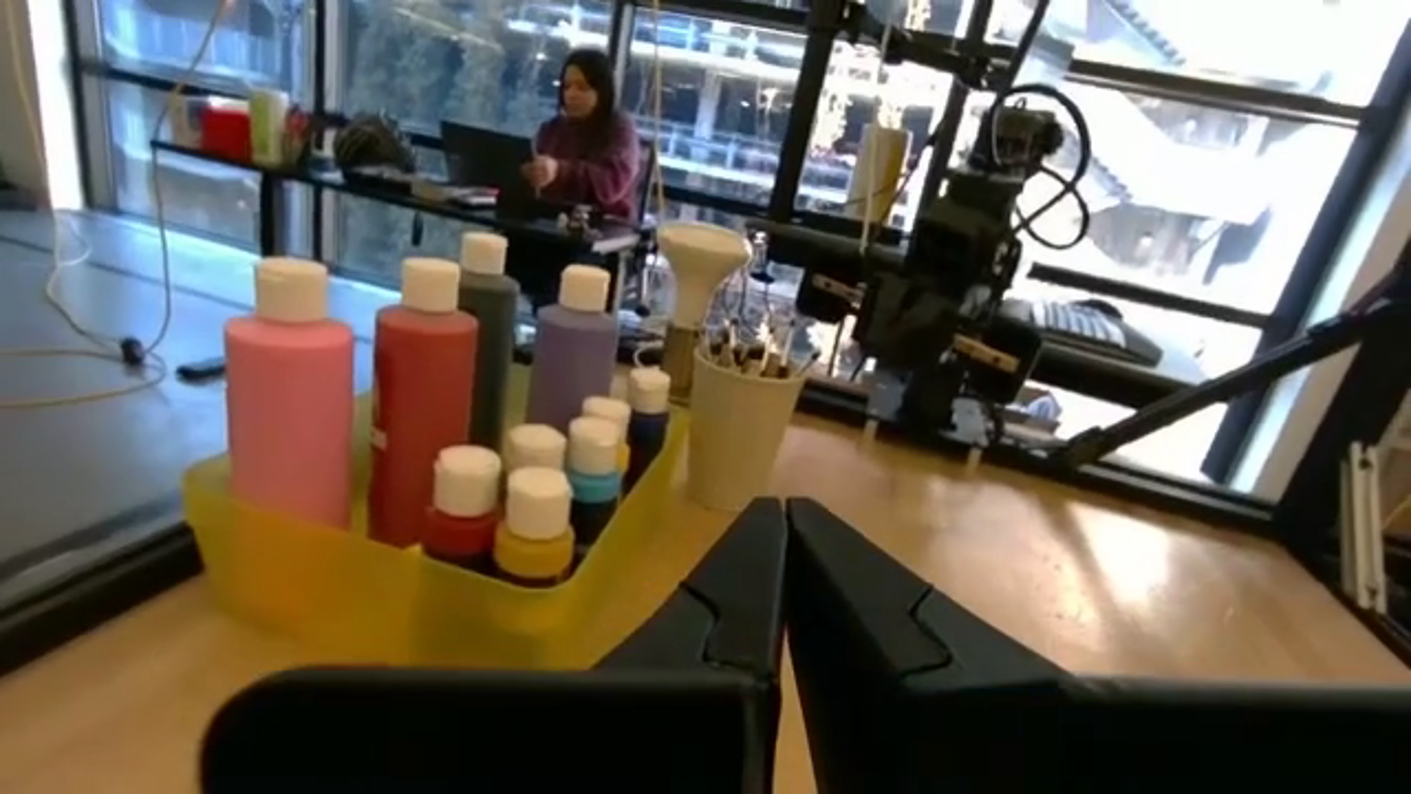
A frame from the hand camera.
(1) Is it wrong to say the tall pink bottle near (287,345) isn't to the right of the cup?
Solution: no
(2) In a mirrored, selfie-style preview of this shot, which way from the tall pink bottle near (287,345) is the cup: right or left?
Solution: left
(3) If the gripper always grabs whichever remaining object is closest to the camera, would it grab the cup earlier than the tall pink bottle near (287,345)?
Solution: no
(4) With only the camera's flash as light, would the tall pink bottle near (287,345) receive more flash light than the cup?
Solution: yes
